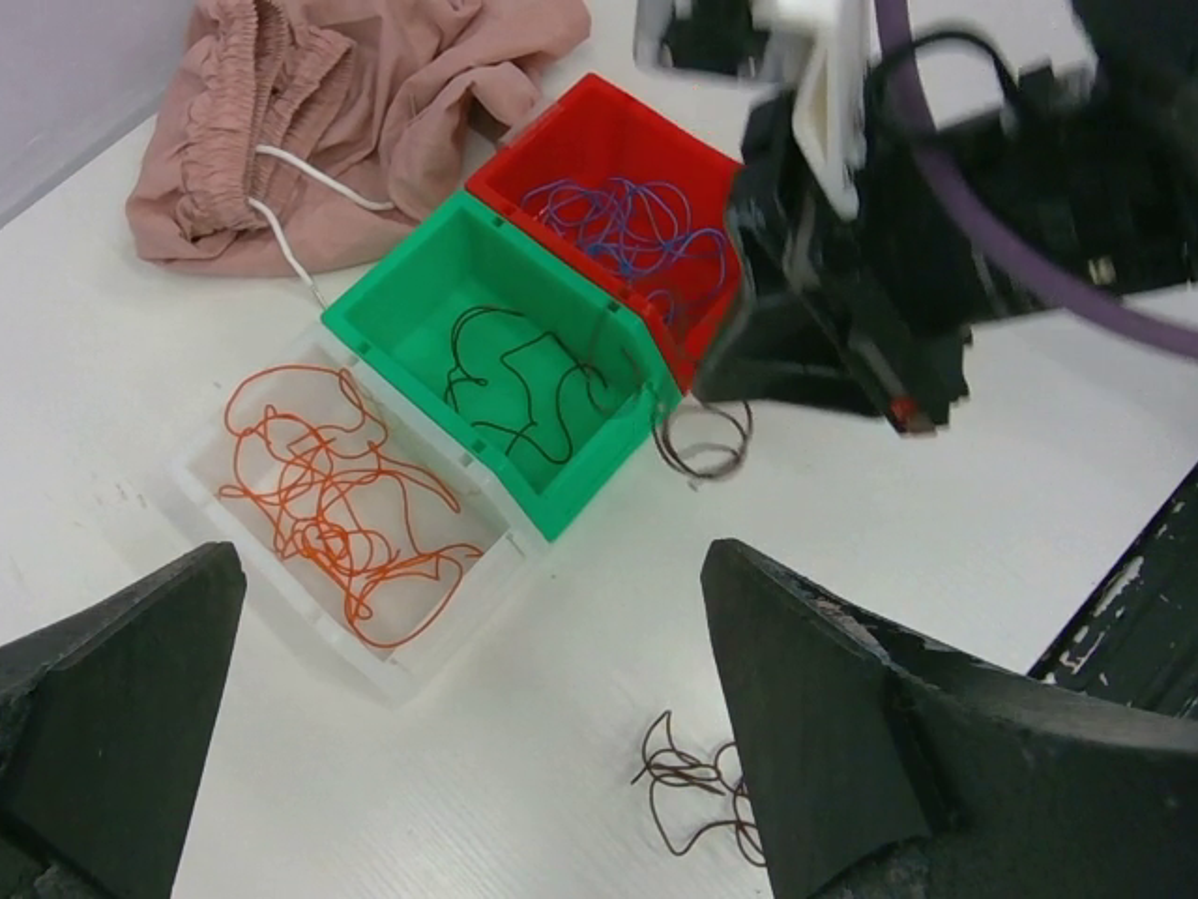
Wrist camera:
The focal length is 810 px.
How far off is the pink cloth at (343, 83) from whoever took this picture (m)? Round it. 0.57
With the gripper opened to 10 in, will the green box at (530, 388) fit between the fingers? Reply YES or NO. YES
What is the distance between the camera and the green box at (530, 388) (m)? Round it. 0.52
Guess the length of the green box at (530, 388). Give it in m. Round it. 0.18
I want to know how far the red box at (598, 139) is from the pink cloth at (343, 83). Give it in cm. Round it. 18
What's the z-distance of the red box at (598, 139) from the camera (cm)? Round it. 54
